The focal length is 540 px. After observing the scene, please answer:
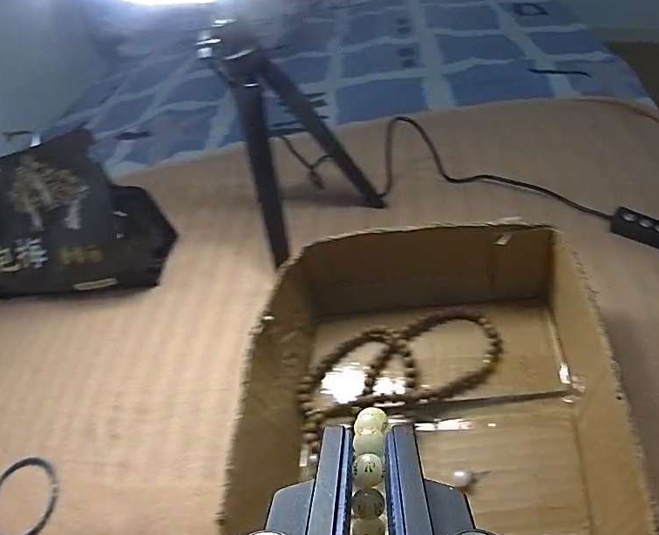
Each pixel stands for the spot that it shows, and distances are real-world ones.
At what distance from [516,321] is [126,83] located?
0.93 m

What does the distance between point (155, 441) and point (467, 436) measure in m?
0.20

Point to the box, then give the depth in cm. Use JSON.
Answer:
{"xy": [257, 387], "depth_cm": 26.7}

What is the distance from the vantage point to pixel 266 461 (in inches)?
9.93

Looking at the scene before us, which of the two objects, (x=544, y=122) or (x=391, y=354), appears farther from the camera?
(x=544, y=122)

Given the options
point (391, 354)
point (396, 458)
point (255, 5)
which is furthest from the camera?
point (255, 5)

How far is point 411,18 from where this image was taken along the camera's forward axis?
2.882 feet

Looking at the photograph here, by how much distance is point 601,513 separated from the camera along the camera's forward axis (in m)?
0.21

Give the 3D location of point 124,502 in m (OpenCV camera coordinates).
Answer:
(-0.129, 0.142, 0.292)

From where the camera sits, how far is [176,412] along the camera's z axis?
1.108ft

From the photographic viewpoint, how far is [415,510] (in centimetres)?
8.5

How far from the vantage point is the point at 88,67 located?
3.544 ft

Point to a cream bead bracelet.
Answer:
[370, 491]

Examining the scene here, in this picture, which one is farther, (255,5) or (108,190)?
(255,5)

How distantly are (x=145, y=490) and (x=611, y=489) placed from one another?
0.26m

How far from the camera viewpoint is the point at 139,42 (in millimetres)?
1079

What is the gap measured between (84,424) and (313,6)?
3.158 ft

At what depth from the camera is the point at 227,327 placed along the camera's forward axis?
0.39m

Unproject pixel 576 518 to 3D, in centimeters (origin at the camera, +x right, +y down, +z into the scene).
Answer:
(12.0, 12.2, 22.1)
